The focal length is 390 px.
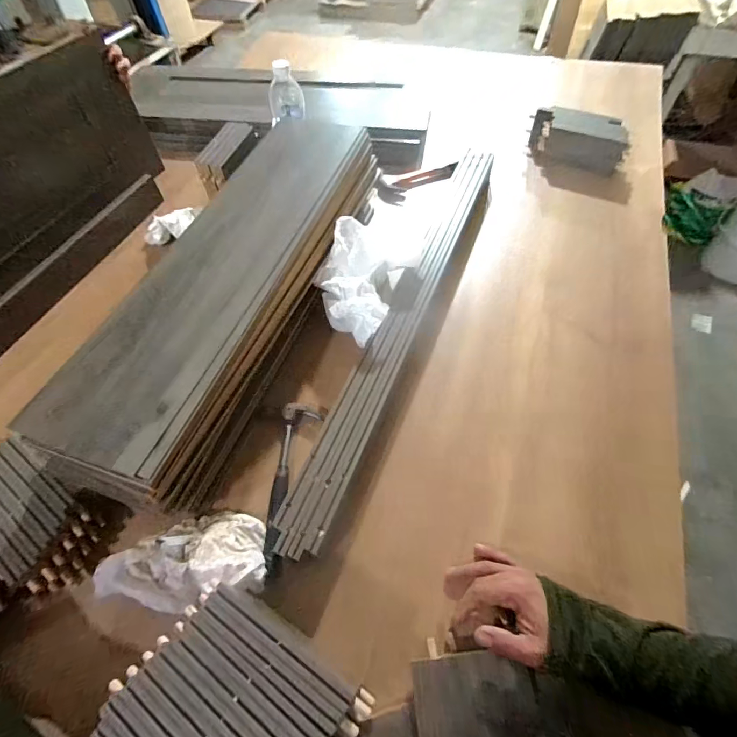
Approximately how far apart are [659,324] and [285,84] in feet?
2.635

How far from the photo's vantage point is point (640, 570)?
457 millimetres

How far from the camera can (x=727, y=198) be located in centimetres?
177.4

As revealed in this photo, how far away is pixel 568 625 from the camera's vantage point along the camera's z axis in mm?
383

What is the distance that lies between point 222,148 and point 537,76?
3.261ft

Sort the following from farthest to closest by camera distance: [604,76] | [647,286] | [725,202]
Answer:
[725,202]
[604,76]
[647,286]

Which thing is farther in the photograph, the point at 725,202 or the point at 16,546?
the point at 725,202

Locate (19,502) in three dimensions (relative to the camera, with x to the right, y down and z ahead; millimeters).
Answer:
(-411, 158, 463)

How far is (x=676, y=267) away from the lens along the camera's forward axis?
2.093 metres

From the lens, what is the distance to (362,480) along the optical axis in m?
0.533

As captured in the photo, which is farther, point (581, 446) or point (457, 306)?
point (457, 306)

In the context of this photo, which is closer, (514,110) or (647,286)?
(647,286)

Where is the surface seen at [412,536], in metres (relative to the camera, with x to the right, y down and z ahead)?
(0.056, 0.213, 0.499)

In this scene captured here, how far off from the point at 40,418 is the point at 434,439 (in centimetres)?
46.5

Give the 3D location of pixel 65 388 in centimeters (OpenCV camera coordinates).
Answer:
(-32.5, 2.1, 42.3)

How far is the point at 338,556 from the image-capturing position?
0.486 m

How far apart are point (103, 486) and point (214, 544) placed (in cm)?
17.0

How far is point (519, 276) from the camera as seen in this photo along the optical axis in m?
0.720

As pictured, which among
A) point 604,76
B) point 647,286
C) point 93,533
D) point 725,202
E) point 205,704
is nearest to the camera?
point 205,704

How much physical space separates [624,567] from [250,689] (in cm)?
42.0

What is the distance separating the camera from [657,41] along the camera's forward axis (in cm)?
145.5

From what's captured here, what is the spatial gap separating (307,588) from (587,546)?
0.338 metres

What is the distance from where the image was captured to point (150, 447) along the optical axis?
0.395m
